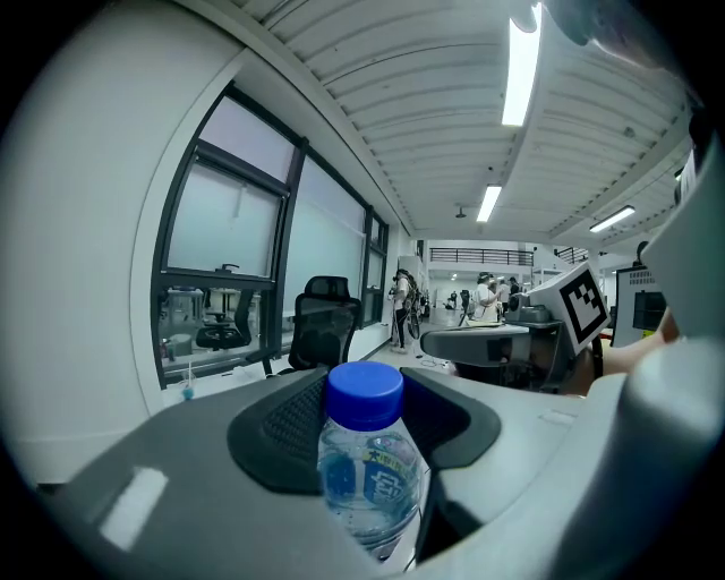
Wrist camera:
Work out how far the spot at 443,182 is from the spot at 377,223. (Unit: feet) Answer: Close to 5.0 ft.
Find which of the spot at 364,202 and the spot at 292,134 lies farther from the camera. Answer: I think the spot at 364,202.
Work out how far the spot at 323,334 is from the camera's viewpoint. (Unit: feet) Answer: Somewhere near 3.8 ft.
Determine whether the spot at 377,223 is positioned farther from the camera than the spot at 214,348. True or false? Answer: True.
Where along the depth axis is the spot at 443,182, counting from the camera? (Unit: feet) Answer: Roughly 7.6 ft.
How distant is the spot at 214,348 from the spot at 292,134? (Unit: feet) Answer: Close to 6.7 ft.
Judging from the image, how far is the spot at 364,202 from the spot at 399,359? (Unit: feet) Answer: Straight line: 8.9 ft.
